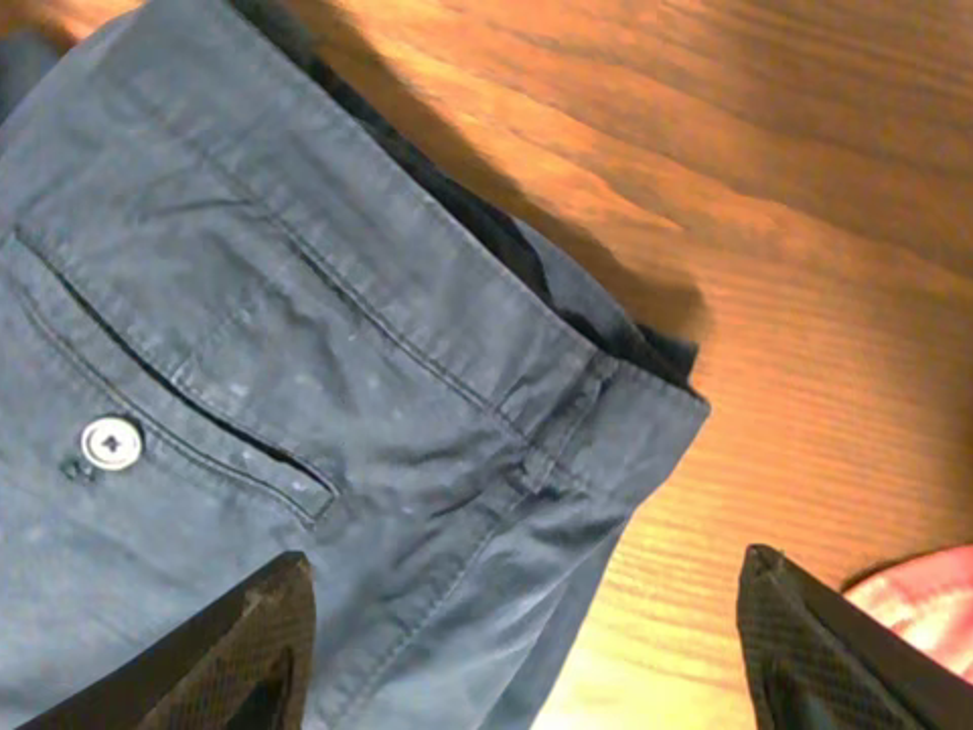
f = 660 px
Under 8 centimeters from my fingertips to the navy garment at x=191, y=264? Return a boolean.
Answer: false
